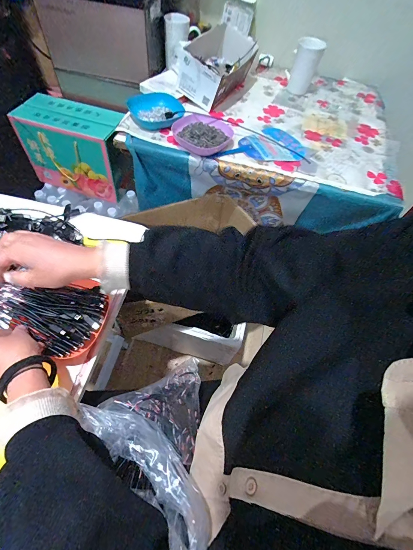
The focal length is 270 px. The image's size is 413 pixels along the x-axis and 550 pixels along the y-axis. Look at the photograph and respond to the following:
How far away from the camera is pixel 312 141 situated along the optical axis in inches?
30.01

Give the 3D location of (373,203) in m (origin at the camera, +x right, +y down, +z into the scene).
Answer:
(0.399, -0.168, 0.678)

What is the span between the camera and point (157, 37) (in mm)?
784

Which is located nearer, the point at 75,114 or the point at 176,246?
the point at 176,246

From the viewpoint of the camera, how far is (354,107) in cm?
89.9

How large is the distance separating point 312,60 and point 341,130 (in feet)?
0.80

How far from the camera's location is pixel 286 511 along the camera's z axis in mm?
193

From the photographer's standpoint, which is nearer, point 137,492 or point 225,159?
point 137,492

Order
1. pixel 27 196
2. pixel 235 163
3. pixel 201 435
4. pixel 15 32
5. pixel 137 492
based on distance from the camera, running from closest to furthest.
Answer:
pixel 137 492
pixel 201 435
pixel 235 163
pixel 15 32
pixel 27 196

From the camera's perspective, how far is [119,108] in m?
0.89

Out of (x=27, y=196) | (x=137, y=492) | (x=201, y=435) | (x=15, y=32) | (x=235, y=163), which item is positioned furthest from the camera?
(x=27, y=196)

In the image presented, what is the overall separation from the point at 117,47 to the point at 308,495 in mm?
1006

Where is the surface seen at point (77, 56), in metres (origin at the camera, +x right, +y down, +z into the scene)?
(-0.370, -0.614, 0.772)

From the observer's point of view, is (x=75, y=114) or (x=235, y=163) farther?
(x=75, y=114)

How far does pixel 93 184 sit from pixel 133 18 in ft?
1.50

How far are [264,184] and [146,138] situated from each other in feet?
1.04

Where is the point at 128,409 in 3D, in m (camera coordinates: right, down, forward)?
(-0.095, 0.164, 0.307)

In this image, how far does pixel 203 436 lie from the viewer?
31.7cm

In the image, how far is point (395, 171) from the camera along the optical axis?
2.453ft

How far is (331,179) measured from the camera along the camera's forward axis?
0.68 m

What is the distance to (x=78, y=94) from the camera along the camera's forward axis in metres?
0.88

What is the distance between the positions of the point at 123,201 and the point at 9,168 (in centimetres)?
37.8

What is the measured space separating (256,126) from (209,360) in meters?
0.73
